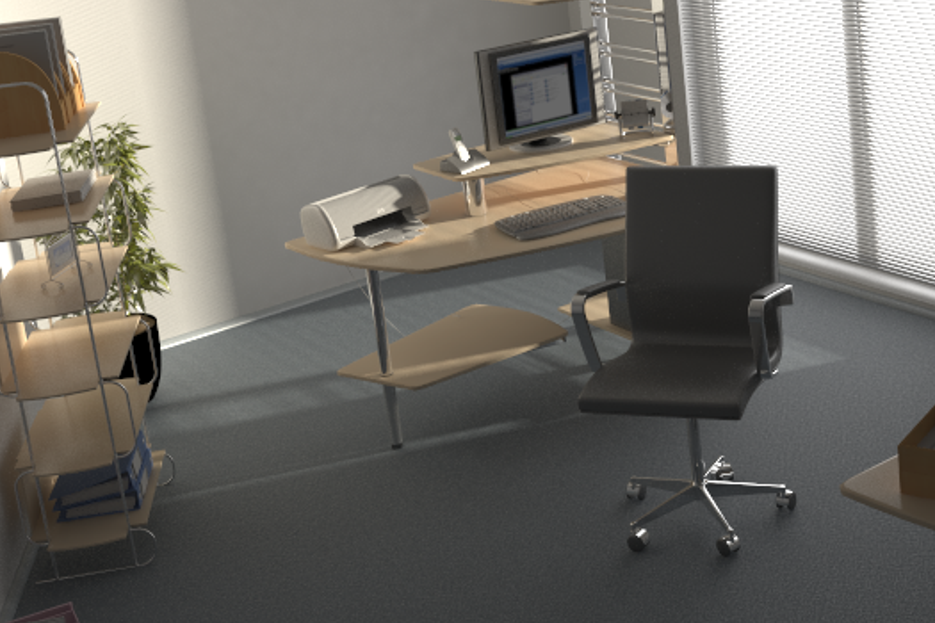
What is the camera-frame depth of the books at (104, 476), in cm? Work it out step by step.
Edges: (55, 507), (150, 454)
True size across the view ≈ 35.6 cm
Apparent size = √((150 - 55)² + (507 - 454)²) = 109 px
Focal length ≈ 1580 px
Distance from the camera = focal length · true size / apparent size = 1580 · 35.6 / 109 = 516.0 cm
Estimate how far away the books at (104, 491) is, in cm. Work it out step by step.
Edges: (58, 516), (152, 470)
True size across the view ≈ 34.4 cm
Apparent size = √((152 - 58)² + (516 - 470)²) = 105 px
Distance from the camera = focal length · true size / apparent size = 1580 · 34.4 / 105 = 517.6 cm
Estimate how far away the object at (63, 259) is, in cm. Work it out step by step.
Edges: (57, 237), (56, 279)
True size across the view ≈ 13.4 cm
Apparent size = √((57 - 56)² + (279 - 237)²) = 42 px
Distance from the camera = focal length · true size / apparent size = 1580 · 13.4 / 42 = 504.1 cm
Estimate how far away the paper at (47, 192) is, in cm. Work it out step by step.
Edges: (12, 197), (92, 184)
True size across the view ≈ 25.8 cm
Apparent size = √((92 - 12)² + (197 - 184)²) = 81 px
Distance from the camera = focal length · true size / apparent size = 1580 · 25.8 / 81 = 503.3 cm
